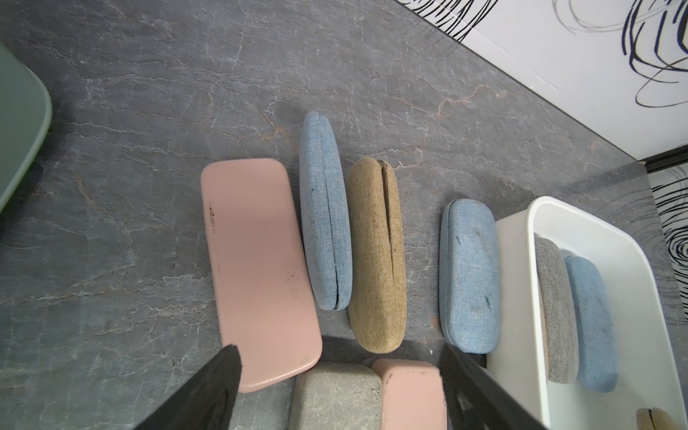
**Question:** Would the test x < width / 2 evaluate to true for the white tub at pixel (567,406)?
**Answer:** No.

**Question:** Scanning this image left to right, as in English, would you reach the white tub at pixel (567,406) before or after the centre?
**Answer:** After.

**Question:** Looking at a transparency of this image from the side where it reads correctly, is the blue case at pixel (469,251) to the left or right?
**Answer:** Right.

